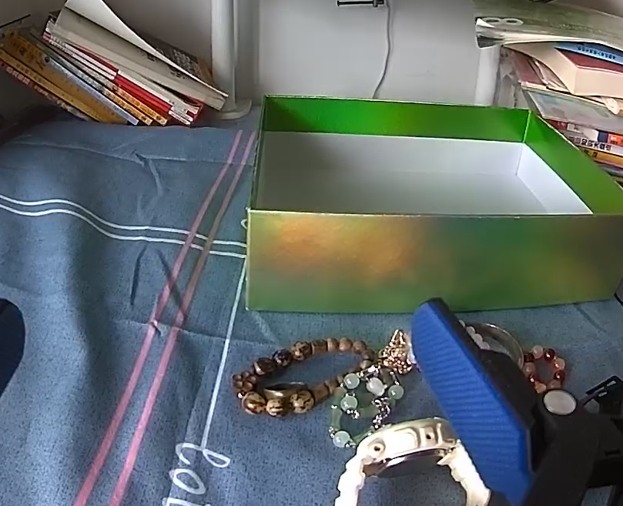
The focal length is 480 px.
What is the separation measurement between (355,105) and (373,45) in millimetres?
245

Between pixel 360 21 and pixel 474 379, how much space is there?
0.598 meters

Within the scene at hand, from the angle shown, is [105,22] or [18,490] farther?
[105,22]

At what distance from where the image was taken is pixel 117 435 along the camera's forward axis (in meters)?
0.203

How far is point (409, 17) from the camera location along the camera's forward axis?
1.899 feet

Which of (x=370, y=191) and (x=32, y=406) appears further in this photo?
(x=370, y=191)

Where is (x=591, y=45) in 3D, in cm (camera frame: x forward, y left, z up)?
(36.5, -28.0, 17.6)

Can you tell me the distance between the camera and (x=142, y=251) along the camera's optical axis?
0.328 m

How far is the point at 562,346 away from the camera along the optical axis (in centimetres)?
27.5

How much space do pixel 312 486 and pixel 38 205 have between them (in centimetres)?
31.9

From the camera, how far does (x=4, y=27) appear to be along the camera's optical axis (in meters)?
0.474

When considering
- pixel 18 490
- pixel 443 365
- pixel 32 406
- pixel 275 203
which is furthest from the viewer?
pixel 275 203

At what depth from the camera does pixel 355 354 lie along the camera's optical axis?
0.883 feet

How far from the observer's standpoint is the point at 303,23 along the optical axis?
0.588m

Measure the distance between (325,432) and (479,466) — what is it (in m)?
0.149

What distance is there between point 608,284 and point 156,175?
0.402 metres

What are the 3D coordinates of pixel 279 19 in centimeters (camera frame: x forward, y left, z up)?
(58.5, 3.5, 31.3)

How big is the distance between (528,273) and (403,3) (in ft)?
1.460

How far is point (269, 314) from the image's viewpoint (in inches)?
11.45

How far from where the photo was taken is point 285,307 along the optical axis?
11.36 inches

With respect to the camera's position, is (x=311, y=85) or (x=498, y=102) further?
(x=311, y=85)

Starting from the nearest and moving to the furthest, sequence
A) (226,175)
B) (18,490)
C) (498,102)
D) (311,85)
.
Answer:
(18,490)
(226,175)
(498,102)
(311,85)

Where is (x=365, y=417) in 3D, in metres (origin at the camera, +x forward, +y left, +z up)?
(0.230, -0.030, -0.083)
